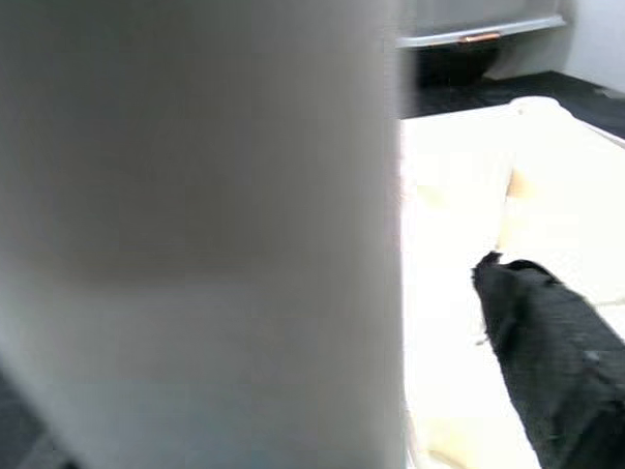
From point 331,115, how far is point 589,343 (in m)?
0.06

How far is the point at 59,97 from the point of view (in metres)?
0.04

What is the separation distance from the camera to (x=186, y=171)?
1.63 inches

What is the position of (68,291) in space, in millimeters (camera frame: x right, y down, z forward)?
(-28, 6, 48)

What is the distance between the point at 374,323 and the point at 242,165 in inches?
0.93

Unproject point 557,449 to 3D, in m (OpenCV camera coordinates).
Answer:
(0.038, 0.033, 0.064)

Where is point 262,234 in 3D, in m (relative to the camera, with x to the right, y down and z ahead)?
(-0.005, 0.000, 0.043)

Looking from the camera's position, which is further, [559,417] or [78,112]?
[559,417]

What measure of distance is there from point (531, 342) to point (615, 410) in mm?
20

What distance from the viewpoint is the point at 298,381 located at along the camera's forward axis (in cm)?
5.0

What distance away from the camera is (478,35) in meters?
0.68

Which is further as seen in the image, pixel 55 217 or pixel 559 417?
pixel 559 417

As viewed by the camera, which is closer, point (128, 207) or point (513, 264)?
point (128, 207)

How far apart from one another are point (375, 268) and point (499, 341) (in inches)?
2.02

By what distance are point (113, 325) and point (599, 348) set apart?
6.9cm

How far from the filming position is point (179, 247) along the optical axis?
0.04m

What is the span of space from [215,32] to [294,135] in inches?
0.43

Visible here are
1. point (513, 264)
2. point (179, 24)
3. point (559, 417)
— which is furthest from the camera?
point (513, 264)

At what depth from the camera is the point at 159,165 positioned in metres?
0.04

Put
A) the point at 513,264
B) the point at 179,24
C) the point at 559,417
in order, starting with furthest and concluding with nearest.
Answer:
1. the point at 513,264
2. the point at 559,417
3. the point at 179,24

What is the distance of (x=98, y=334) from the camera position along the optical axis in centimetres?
5.1

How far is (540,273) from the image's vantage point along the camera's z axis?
0.09 m

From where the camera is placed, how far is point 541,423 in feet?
0.23
